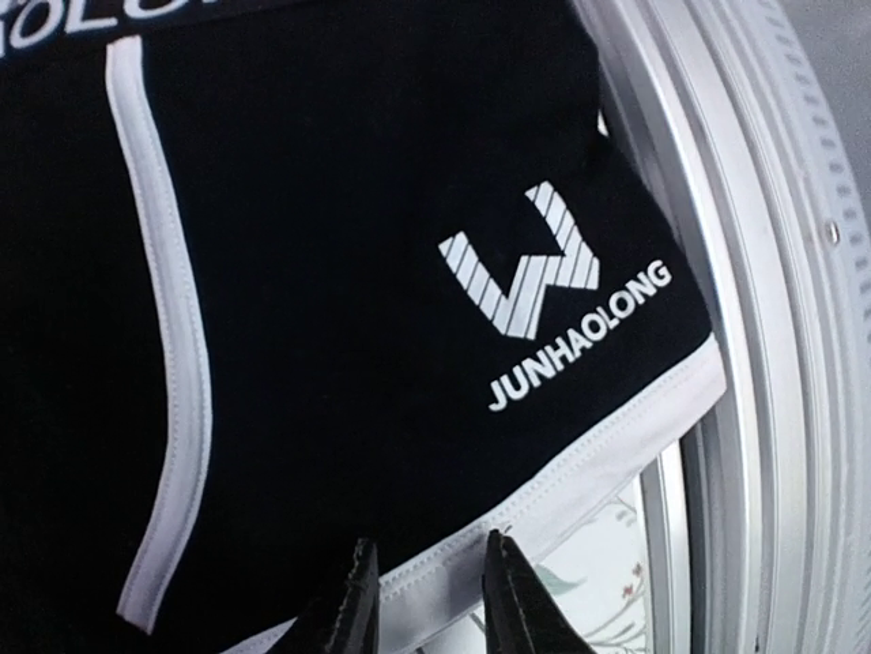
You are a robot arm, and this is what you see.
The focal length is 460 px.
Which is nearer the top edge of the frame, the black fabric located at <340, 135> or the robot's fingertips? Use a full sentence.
The black fabric located at <340, 135> is nearer the top of the frame than the robot's fingertips.
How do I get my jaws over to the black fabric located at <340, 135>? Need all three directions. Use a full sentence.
Expressed in the hand's own frame, the displacement to the black fabric located at <340, 135> is 2.1 cm to the left, 8.3 cm up and 4.4 cm forward.
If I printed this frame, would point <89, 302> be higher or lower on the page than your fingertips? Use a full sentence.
Point <89, 302> is higher in the frame.
